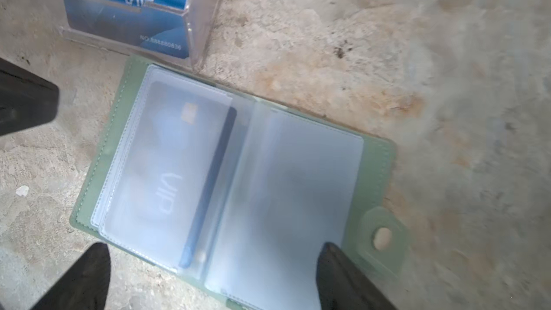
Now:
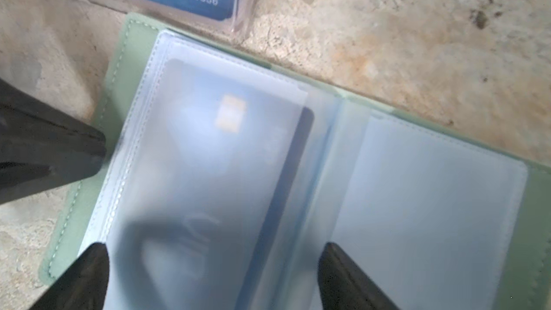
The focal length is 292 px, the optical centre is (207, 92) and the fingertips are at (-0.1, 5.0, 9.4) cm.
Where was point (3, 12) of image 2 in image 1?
[54, 57]
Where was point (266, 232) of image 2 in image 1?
[209, 182]
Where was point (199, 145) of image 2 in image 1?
[170, 132]
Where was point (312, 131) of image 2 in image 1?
[236, 121]
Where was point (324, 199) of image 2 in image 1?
[247, 161]
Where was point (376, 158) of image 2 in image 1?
[275, 136]
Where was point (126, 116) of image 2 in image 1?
[127, 117]
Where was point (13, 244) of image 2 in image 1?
[55, 204]
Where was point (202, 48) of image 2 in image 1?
[173, 74]
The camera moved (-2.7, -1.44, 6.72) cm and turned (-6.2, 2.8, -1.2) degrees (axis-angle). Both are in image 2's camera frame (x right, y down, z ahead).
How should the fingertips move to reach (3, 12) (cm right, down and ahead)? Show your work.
Match in image 1: (54, 57)
Lens distortion: small
With the camera's turn undone = (54, 57) rotated by (6.2, -2.8, 1.2) degrees = (33, 19)
Shift in x = 33 - 3 = 30 px
Pixels from centre = 33 - 207 = -174 px
Depth = (focal length * move right - pixels from centre * move ahead) / shift = (292 * (-2.7) - (-174) * 6.72) / 30 = (-788.4 - (-1169.28)) / 30 = 380.88 / 30 = 12.7 cm
Right of the camera ~ -8.9 cm
Down from the camera ~ -3.3 cm
Offset = (right, down, depth) - fingertips = (-8.9, -3.3, 12.7) - (-0.1, 5.0, 9.4) = (-8.8, -8.3, 3.3) cm
Would closing now pinch that exact spot? no
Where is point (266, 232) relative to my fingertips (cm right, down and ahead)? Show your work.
Match in image 1: (209, 182)
Lens distortion: small
With the camera's turn undone = (209, 182) rotated by (6.2, -2.8, 1.2) degrees = (193, 148)
Shift in y = 148 - 232 = -84 px
Pixels from centre = 148 - 92 = 56 px
Depth = (focal length * move down - pixels from centre * move ahead) / shift = (292 * (-1.44) - 56 * 6.72) / (-84) = (-420.48 - 376.32) / (-84) = -796.8 / (-84) = 9.5 cm
Right of the camera ~ 1.9 cm
Down from the camera ~ 4.2 cm
Offset = (right, down, depth) - fingertips = (1.9, 4.2, 9.5) - (-0.1, 5.0, 9.4) = (2.0, -0.8, 0.1) cm
Would closing now pinch that exact spot? maybe
